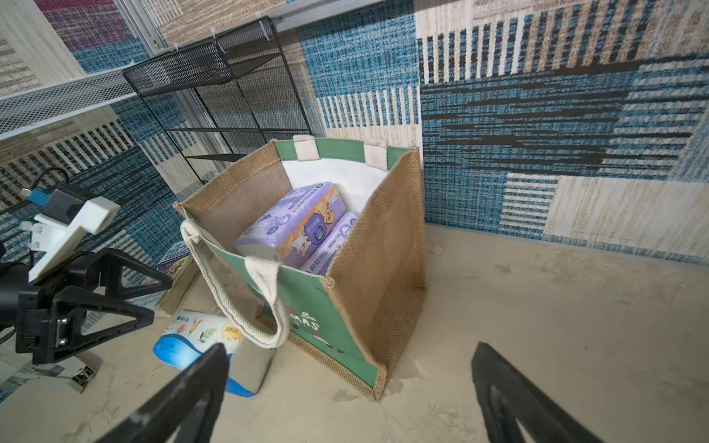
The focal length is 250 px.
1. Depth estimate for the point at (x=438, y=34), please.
35.4 centimetres
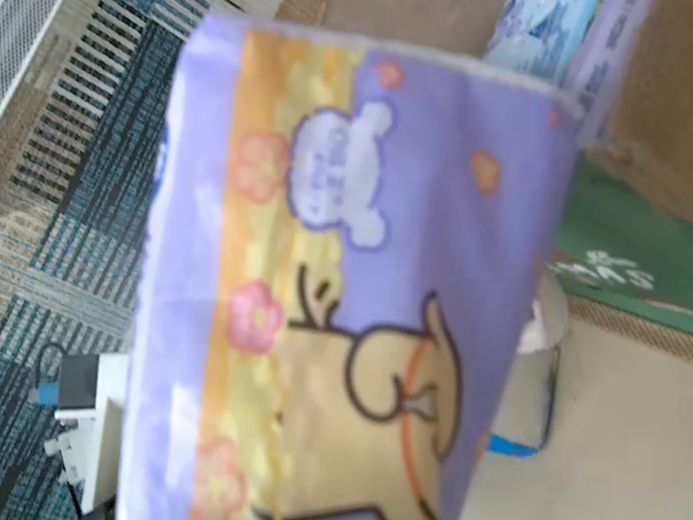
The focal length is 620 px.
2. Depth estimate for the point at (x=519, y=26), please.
36.7 centimetres
